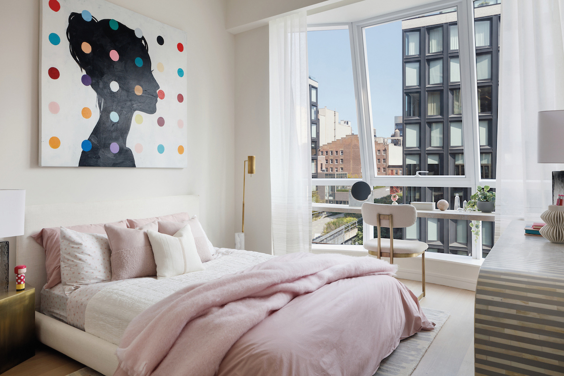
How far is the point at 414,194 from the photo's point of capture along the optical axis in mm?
4172

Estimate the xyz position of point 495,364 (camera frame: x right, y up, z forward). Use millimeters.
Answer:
(604, -499, 1027)

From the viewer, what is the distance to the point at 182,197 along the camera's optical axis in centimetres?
372

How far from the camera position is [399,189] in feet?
14.0

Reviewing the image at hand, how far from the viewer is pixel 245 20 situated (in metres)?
4.23

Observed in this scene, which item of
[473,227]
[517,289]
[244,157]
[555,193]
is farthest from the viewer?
[244,157]

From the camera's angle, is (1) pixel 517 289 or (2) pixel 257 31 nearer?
(1) pixel 517 289

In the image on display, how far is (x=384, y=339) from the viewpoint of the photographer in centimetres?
218

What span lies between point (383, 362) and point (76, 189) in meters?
2.58

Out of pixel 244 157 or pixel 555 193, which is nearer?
pixel 555 193

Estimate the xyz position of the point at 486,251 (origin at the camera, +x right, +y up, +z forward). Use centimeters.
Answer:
(215, -67, 383)

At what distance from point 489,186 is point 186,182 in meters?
3.09

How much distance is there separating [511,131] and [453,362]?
6.46ft

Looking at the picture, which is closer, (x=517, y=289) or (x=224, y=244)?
(x=517, y=289)

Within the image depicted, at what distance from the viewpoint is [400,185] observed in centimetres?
425

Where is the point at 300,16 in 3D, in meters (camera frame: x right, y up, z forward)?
(0.20, 1.88, 3.97)

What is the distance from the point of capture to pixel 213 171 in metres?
4.22

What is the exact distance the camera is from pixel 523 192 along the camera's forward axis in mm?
3041

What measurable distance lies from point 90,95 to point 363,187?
2903mm

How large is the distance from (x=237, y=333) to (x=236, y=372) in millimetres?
155

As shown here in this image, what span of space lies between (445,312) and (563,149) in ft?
5.68

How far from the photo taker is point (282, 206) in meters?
4.18

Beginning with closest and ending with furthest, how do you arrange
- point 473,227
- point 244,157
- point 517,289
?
point 517,289 < point 473,227 < point 244,157
